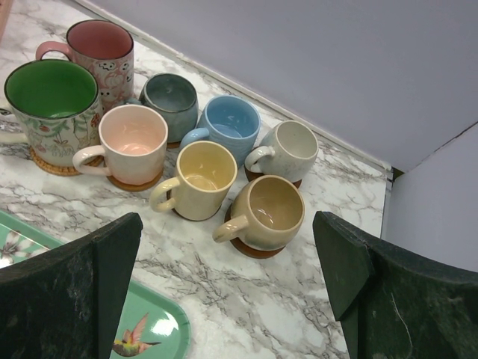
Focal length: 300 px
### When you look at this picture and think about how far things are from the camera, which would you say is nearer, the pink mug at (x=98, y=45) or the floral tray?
The floral tray

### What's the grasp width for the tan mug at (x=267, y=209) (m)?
0.094 m

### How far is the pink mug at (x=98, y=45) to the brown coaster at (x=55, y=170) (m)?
0.197 m

